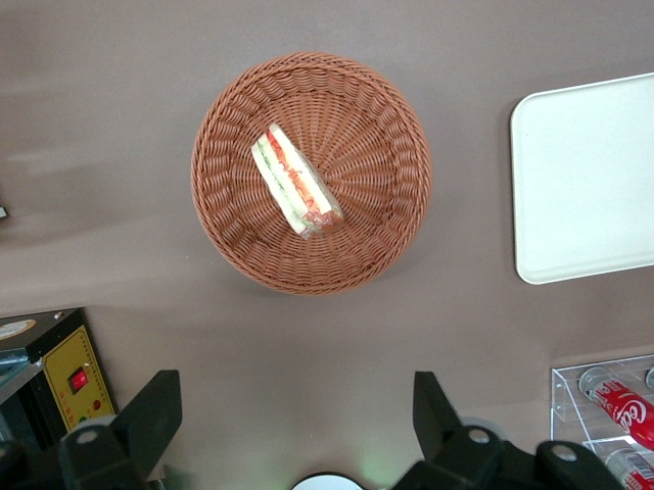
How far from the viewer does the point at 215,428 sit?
2.108ft

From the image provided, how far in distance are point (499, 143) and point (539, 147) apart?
54 millimetres

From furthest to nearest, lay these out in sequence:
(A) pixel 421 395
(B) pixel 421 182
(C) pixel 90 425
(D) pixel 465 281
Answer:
(D) pixel 465 281
(B) pixel 421 182
(A) pixel 421 395
(C) pixel 90 425

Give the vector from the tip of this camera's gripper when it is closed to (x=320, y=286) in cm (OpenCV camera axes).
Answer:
(0.0, -0.5, 35.6)

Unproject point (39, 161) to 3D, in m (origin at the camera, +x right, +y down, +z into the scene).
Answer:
(-0.382, -0.117, 0.518)

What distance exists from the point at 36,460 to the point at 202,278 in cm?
47.8

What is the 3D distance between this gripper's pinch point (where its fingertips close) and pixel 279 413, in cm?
52.3

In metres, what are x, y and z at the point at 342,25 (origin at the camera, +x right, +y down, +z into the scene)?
(0.016, -0.275, 0.481)

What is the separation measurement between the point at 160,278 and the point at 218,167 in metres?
0.189

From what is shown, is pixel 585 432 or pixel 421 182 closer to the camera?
pixel 421 182

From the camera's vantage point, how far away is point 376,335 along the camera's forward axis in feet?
1.971

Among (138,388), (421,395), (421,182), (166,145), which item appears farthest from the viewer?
(138,388)

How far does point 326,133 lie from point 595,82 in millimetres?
351

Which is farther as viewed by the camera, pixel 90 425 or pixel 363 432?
pixel 363 432

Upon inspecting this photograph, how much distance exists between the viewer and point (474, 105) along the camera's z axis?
510 mm

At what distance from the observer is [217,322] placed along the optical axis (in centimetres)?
58.9

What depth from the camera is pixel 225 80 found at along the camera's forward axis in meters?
0.495

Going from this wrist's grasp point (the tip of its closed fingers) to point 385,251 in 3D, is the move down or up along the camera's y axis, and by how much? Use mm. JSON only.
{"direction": "up", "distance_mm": 51}

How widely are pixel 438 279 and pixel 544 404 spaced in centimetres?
29.3

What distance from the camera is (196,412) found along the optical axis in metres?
0.633

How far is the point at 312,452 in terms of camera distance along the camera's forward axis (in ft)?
2.167

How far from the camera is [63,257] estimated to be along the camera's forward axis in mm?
555

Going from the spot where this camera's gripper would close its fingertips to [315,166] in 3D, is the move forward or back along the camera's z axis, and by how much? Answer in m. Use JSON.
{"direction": "forward", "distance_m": 0.343}

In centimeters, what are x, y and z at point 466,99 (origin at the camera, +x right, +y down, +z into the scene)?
(17.6, -19.4, 50.8)

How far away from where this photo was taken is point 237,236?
0.521 meters

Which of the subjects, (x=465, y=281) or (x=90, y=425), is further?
(x=465, y=281)

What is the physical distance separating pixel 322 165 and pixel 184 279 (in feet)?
0.842
